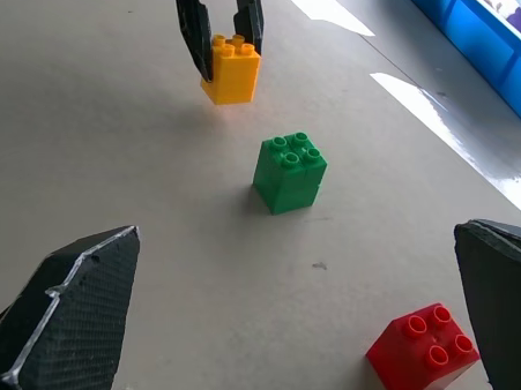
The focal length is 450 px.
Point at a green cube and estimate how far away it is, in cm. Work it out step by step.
Location: (288, 174)
Edge pixels: (280, 137), (298, 208)
Span in pixels = √((298 - 280)² + (208 - 137)²) = 73 px
Actual span ≈ 4.6 cm
Depth = focal length × actual span / span in pixels = 450 × 4.6 / 73 = 28.4 cm
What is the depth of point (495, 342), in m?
0.081
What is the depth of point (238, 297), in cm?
23.8
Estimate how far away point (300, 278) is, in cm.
25.2
